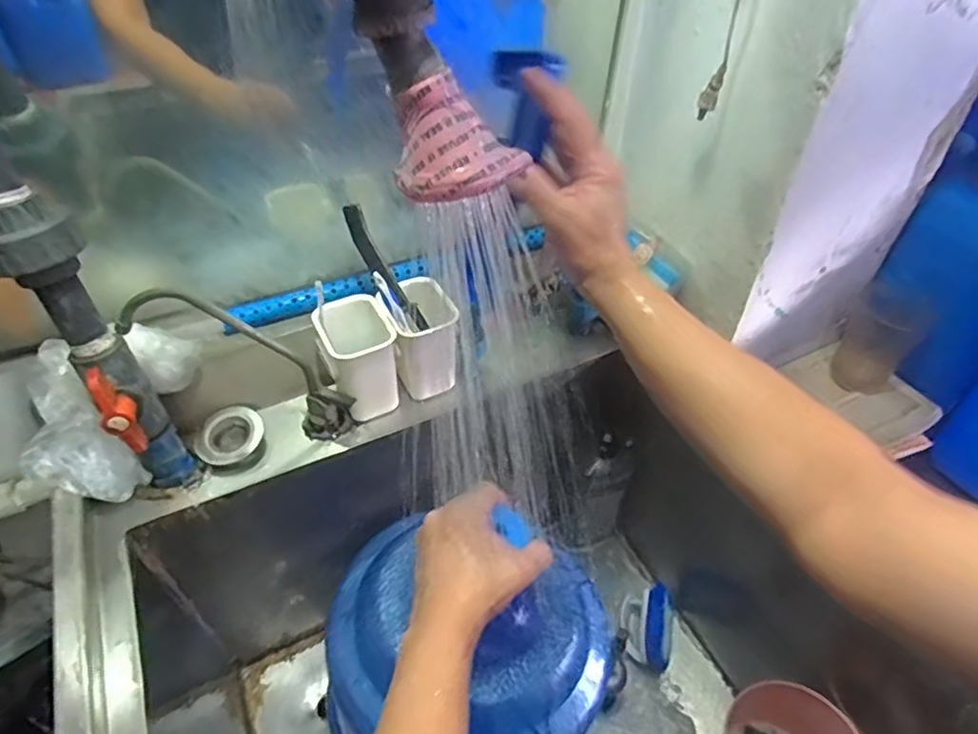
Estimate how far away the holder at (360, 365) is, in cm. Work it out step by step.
Edges: (340, 299), (391, 412)
Actual span ≈ 13.5 cm
Span in the image = √((391 - 340)² + (412 - 299)²) = 124 px
Focal length ≈ 610 px
Distance from the camera = focal length × actual span / span in the image = 610 × 13.5 / 124 = 66.4 cm
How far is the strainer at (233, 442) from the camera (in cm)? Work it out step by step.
Edges: (193, 438), (264, 438)
Actual span ≈ 7.6 cm
Span in the image = 264 - 193 = 71 px
Distance from the camera = focal length × actual span / span in the image = 610 × 7.6 / 71 = 65.3 cm
